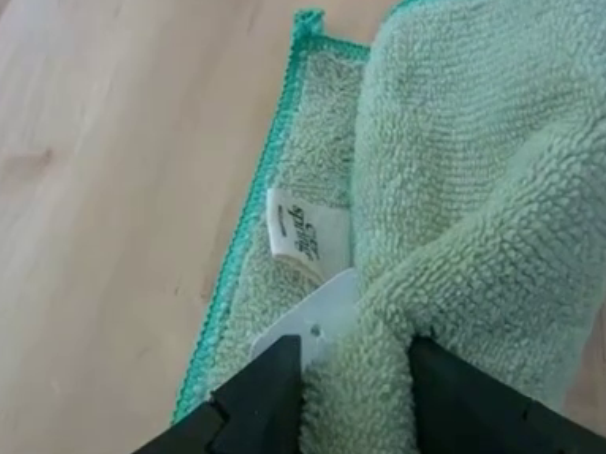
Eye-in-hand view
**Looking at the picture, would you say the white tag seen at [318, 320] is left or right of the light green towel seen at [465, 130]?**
left

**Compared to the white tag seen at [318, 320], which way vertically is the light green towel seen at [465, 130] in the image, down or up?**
up

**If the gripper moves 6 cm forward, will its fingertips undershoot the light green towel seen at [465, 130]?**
no

